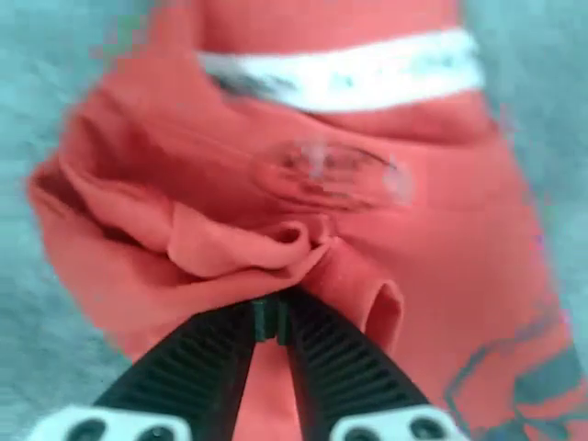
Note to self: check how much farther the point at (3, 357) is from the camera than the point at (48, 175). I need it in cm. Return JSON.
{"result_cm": 3.8}
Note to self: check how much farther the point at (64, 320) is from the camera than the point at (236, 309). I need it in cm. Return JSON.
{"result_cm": 2.2}
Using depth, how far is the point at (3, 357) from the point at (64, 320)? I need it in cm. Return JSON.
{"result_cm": 3.3}
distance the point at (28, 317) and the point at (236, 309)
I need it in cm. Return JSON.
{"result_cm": 7.5}
